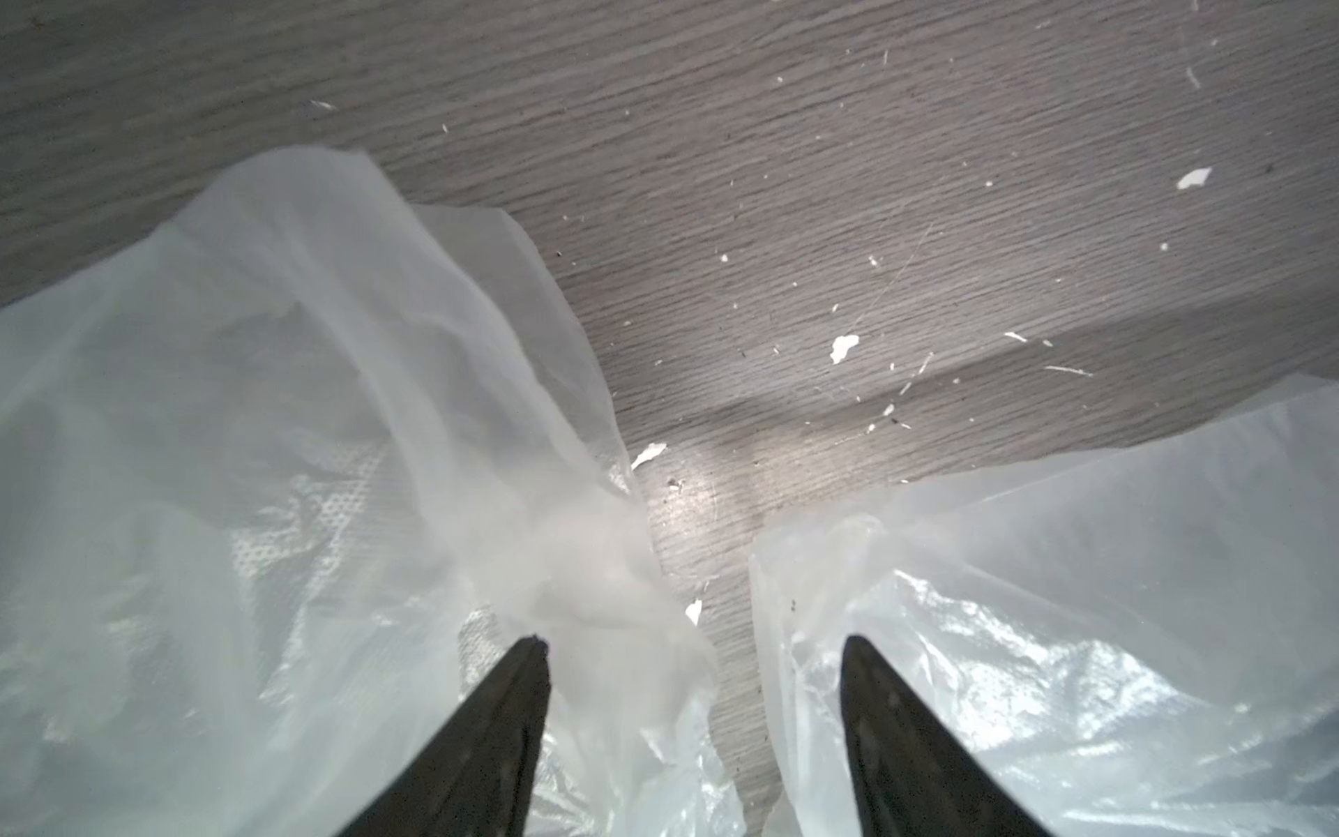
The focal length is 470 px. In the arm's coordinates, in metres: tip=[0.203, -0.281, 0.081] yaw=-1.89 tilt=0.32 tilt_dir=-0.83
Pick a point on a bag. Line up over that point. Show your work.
Bag: pixel (318, 492)
Where the gripper would land: (650, 521)
Error right in the picture ≈ -0.104 m
Error up in the picture ≈ 0.014 m
Picture right, in the arm's axes = (cos(yaw), sin(yaw)) = (cos(-1.89), sin(-1.89)) = (-0.314, -0.949)
Picture up, in the arm's axes = (-sin(yaw), cos(yaw)) = (0.949, -0.314)
Move = error right × picture right + error up × picture up = -0.104 × (-0.314, -0.949) + 0.014 × (0.949, -0.314) = (0.046, 0.094) m
Target = tip + move = (0.203, -0.281) + (0.046, 0.094) = (0.249, -0.187) m
Distance to move = √(0.046² + 0.094²) = 0.105 m
Lined up before the move (within 0.02 m)? 0.105 ≥ 0.02, so no
